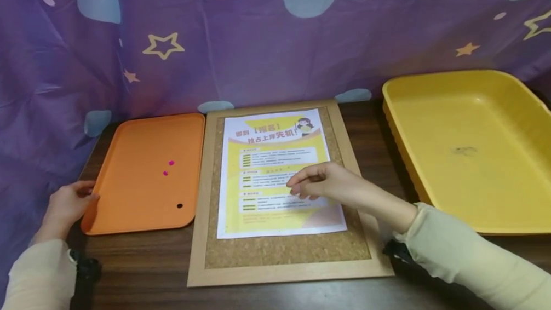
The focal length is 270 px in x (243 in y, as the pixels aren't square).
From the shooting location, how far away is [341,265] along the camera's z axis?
0.407m

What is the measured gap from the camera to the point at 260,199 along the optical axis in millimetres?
482

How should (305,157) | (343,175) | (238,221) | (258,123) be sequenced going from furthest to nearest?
(258,123)
(305,157)
(238,221)
(343,175)

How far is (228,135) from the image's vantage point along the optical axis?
0.578 metres

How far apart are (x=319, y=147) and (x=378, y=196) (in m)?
0.212

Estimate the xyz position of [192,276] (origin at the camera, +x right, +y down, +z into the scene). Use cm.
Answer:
(-12.5, 20.3, 40.9)

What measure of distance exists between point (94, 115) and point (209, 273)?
45.7 centimetres

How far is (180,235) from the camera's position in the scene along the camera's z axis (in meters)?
0.469

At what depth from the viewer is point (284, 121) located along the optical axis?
0.593m

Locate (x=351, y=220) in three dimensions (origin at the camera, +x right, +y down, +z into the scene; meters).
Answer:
(0.122, 0.117, 0.449)

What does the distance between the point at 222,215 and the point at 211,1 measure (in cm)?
37.5

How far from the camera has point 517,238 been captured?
1.418ft

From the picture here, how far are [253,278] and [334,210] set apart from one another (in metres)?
0.172

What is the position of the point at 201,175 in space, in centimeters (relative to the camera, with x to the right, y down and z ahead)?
(-14.5, 4.5, 51.9)

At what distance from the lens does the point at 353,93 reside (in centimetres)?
59.8

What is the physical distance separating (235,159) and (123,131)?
0.292m

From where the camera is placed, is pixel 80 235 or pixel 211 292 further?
pixel 80 235

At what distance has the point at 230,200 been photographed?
485mm

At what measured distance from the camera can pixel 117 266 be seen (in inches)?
17.33

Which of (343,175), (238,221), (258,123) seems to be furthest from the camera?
(258,123)

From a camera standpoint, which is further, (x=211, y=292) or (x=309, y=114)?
(x=309, y=114)

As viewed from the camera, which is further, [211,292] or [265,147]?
[265,147]

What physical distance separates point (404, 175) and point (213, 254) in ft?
1.191
